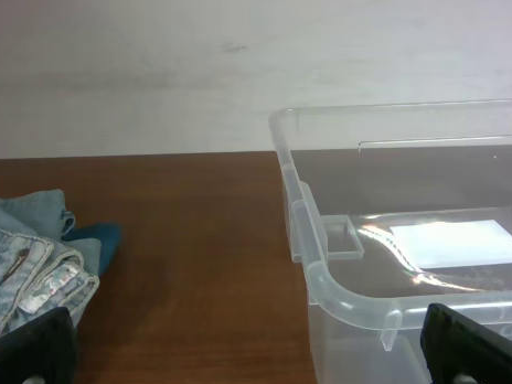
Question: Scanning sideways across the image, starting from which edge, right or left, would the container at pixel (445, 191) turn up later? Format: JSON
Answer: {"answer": "left"}

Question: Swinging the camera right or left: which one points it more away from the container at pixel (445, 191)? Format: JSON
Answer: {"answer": "left"}

